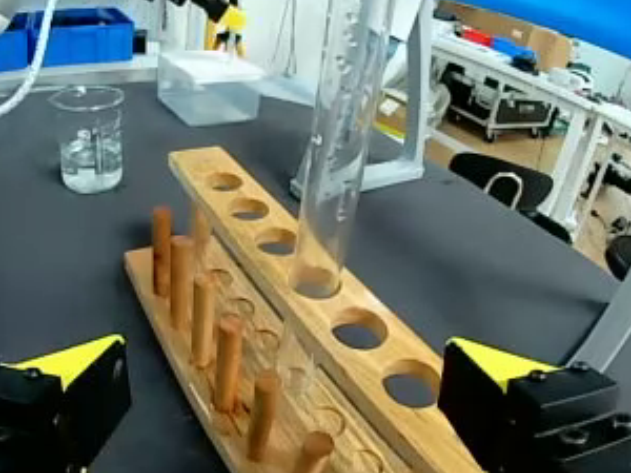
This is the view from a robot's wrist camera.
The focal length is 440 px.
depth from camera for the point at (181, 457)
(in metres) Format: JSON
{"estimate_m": 0.189}
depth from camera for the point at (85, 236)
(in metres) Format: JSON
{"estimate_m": 0.310}
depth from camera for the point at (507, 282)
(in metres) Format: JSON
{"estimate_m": 0.350}
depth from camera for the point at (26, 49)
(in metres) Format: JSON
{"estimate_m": 1.254}
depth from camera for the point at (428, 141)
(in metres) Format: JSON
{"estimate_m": 2.780}
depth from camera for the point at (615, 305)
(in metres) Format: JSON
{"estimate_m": 0.210}
